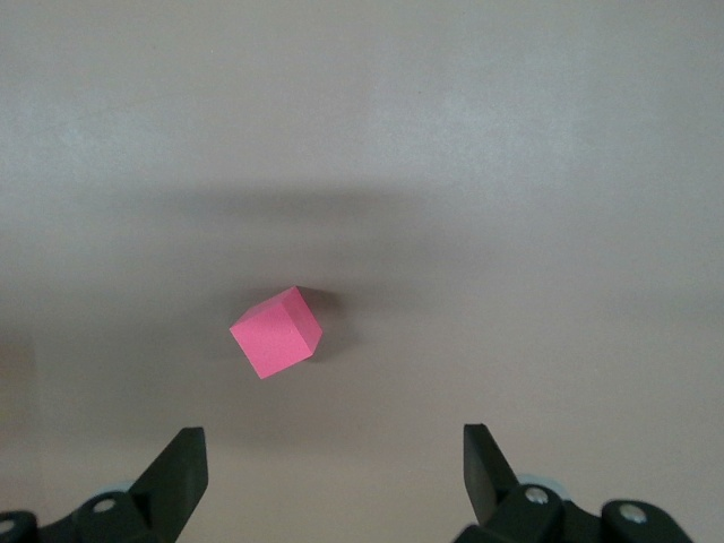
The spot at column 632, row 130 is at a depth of 0.40 m.
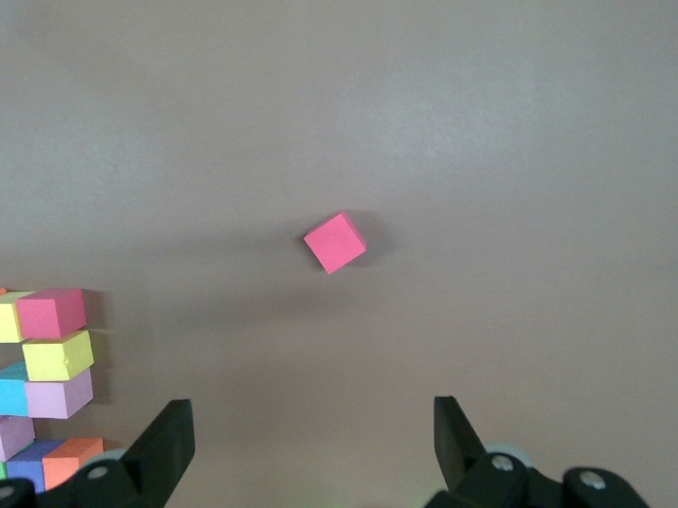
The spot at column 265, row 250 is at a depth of 0.61 m.
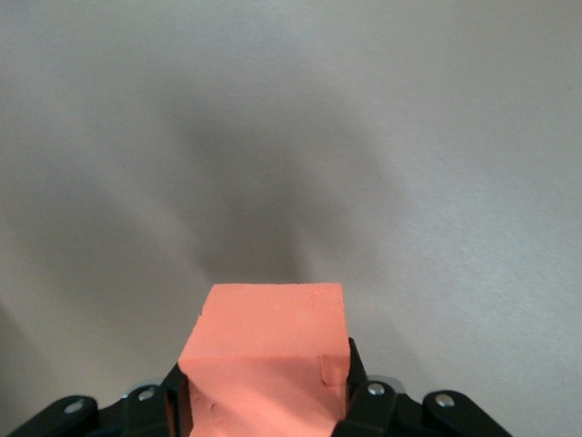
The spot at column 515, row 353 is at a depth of 0.25 m.
